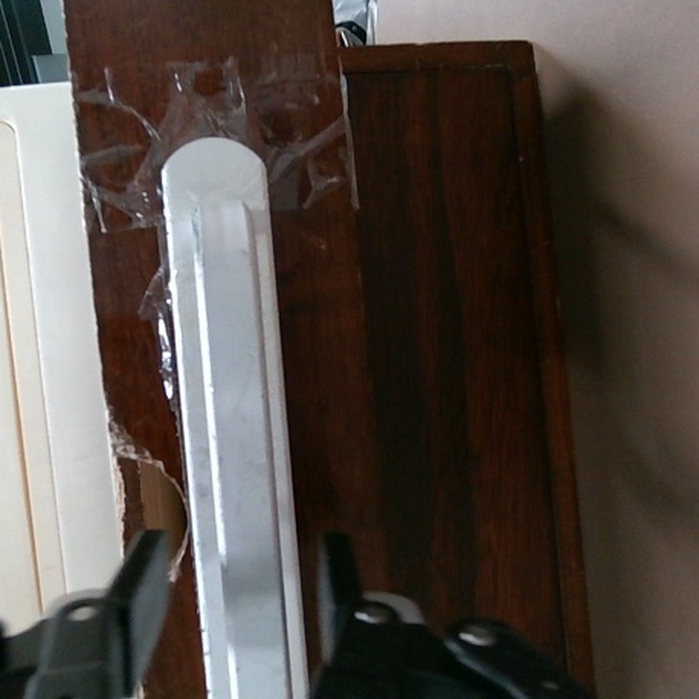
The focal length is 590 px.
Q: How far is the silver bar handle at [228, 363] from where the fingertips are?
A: Approximately 4.9 cm
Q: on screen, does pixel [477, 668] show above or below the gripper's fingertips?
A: Below
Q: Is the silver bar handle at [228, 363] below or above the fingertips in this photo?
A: Above
